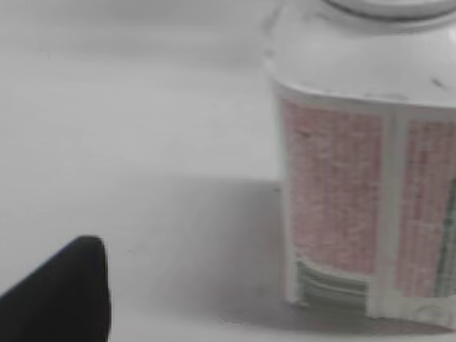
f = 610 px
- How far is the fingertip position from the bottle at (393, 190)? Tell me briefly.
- The gap from the gripper tips to the bottle at (393, 190) is around 4.2cm.
